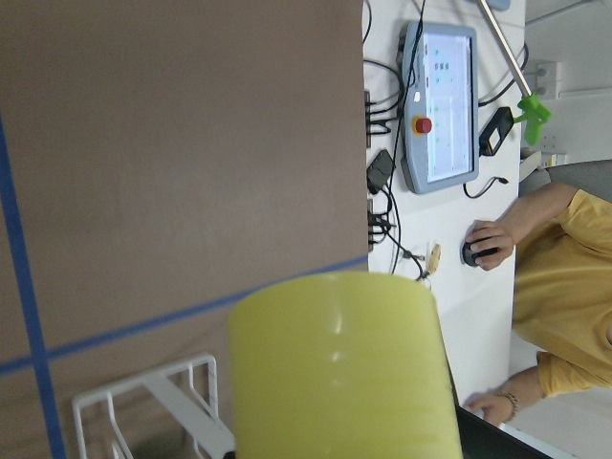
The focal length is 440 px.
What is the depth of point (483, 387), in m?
1.145
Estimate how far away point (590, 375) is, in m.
1.235
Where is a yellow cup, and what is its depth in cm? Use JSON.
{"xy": [338, 367], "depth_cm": 11.2}
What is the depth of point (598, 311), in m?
1.139
